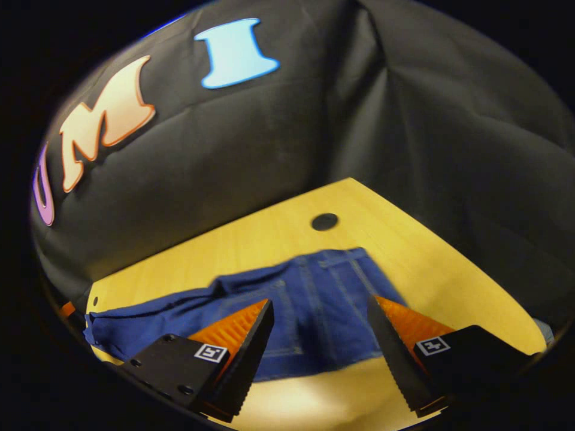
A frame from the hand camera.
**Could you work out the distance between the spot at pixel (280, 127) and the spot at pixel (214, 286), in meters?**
0.442 meters.

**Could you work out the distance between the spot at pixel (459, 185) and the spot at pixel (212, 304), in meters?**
0.790 meters.

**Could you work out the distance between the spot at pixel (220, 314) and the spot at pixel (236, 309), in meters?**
0.028 meters.

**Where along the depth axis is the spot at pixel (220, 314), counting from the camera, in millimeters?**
235 millimeters.

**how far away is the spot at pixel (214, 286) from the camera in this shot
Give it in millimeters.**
259 millimeters.

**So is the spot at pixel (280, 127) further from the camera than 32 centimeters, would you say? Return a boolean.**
True

